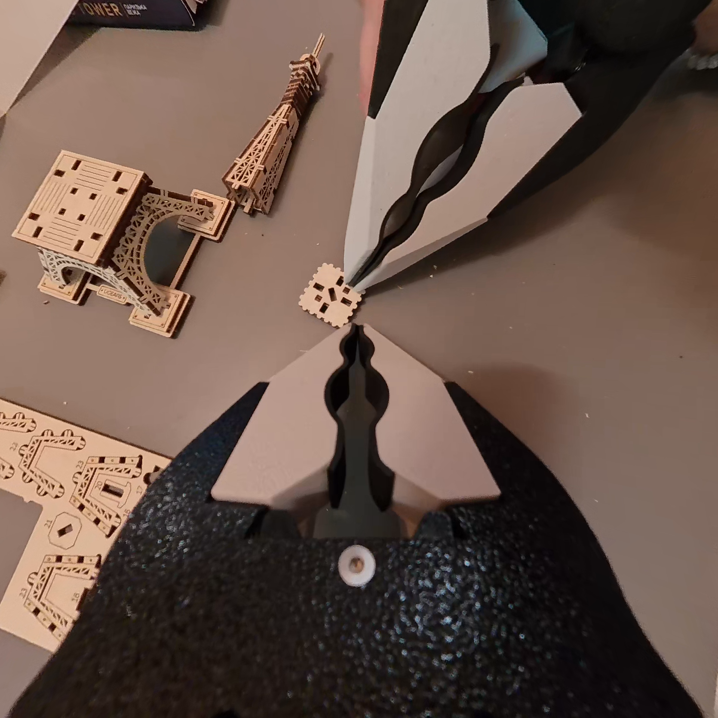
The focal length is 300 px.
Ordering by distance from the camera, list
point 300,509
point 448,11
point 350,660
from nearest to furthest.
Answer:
1. point 350,660
2. point 300,509
3. point 448,11

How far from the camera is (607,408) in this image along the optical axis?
139 millimetres

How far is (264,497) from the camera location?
0.064m

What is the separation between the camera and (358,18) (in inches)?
7.56

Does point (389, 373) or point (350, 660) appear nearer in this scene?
point (350, 660)

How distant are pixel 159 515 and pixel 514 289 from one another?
0.540 ft

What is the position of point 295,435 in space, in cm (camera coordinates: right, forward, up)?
(-1.6, 7.9, -2.0)

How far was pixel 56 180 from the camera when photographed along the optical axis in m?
0.138

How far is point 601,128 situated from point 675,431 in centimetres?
13.0

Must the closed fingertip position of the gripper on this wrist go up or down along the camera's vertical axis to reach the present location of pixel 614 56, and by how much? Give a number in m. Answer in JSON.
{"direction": "up", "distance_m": 0.081}

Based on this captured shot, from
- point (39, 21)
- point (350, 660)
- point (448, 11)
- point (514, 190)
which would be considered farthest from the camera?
point (39, 21)

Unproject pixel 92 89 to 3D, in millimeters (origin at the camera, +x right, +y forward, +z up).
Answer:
(-172, 195, 174)

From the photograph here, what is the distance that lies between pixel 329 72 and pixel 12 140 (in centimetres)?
20.5

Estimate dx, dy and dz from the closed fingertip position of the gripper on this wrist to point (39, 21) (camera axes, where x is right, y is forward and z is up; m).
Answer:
(-0.198, 0.034, 0.195)

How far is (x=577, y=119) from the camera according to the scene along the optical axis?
0.340 feet

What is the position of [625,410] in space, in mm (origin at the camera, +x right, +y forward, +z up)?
(122, 138, -24)

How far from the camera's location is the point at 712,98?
16.5 centimetres

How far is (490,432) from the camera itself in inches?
3.14

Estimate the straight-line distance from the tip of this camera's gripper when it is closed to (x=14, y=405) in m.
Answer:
0.182

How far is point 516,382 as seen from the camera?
0.144m

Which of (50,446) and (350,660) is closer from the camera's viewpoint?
(350,660)

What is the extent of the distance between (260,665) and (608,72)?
172 mm

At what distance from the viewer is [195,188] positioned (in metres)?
0.176

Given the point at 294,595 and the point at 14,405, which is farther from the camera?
the point at 14,405

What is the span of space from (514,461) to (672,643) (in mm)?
134

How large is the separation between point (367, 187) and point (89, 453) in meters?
0.179

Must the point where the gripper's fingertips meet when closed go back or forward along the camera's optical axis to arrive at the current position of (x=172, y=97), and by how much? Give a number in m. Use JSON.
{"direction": "forward", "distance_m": 0.037}
